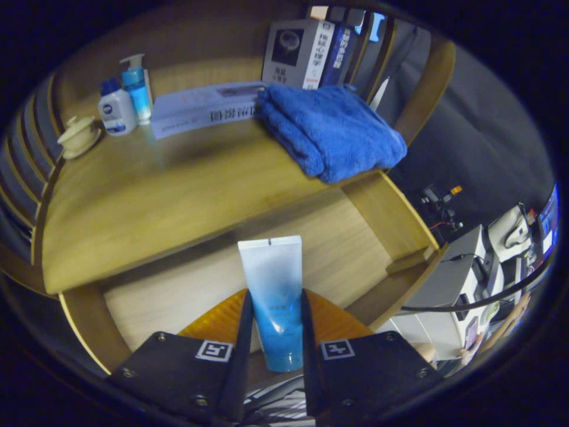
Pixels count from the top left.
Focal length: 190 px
Input: How much distance separates the camera from the point at (268,191)?
Output: 20 cm
Input: Which one is closer to the lens, the folded blue towel at (330,130) or the blue-and-white tube at (274,296), in this image?
Output: the blue-and-white tube
Input: Which one's nearer, the open drawer at (179,290) or the point at (184,237)?
Output: the point at (184,237)
Input: Estimate how far from the lens the wooden countertop at (143,196) is.
Output: 17 cm
Input: Distance of the flat book at (205,107) from the lens?
Output: 23 cm
